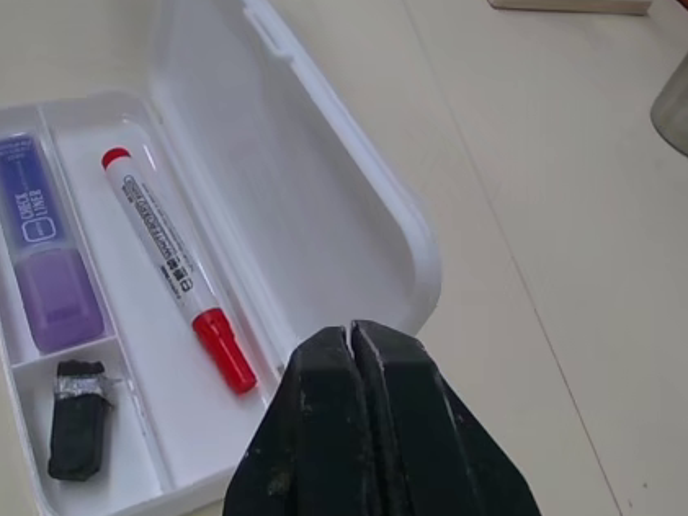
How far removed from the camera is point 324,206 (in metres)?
0.21

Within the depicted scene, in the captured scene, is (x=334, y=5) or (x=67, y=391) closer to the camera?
(x=67, y=391)

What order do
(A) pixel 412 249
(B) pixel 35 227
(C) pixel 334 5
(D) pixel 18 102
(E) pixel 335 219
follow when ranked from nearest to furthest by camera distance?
(A) pixel 412 249
(E) pixel 335 219
(B) pixel 35 227
(D) pixel 18 102
(C) pixel 334 5

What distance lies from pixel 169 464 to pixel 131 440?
1.7 centimetres

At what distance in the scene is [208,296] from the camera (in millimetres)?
256

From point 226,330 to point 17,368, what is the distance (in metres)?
0.08

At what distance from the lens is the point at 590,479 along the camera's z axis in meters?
0.27

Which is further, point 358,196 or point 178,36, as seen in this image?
point 178,36

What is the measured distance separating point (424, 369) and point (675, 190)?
1.238 feet

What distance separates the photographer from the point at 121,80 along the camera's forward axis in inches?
13.63

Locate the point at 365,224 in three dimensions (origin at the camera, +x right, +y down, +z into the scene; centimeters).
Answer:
(0.6, -1.0, 19.1)

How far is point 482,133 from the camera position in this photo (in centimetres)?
38.6

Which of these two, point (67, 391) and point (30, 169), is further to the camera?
point (30, 169)

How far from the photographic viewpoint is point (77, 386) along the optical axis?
0.21 m

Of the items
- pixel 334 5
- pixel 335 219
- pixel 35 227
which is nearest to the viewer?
pixel 335 219

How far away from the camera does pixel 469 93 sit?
1.337ft

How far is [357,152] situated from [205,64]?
11.9cm

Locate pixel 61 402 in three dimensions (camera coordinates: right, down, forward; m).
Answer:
(-0.096, 0.049, 0.208)

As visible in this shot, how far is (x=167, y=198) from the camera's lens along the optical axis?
0.29 meters

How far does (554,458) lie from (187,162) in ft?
0.69

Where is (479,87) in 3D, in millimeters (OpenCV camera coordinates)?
(84, -107, 414)

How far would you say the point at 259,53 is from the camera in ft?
0.73

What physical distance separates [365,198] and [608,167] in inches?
10.29
